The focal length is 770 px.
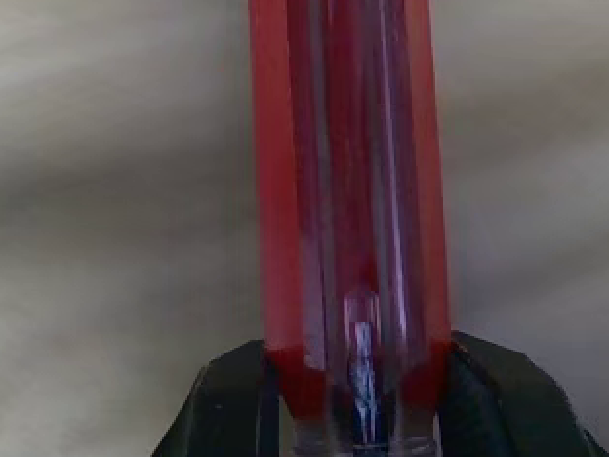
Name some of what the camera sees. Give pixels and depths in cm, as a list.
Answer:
- red-handled screwdriver [348, 213]: 9.0 cm

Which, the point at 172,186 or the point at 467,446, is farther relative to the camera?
the point at 172,186

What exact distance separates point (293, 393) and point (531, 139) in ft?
0.173

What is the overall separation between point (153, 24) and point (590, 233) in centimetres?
7.0

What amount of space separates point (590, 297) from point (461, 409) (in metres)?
0.037

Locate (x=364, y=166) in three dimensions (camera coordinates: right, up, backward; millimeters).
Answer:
(7, 7, -90)

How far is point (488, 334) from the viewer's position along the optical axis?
107 millimetres

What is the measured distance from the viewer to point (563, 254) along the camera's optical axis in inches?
4.35

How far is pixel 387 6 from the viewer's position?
9.2 centimetres

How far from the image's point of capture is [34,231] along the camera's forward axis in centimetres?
10.7

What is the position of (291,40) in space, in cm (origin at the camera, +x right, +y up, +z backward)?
(-0.2, 2.2, -9.3)

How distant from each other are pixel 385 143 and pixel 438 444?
0.036 metres

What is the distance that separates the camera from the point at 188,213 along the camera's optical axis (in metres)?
0.109

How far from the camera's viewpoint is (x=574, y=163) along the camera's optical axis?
0.374ft

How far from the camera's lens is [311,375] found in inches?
3.54

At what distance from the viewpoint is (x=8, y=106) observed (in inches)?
4.33

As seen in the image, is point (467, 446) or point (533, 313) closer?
point (467, 446)
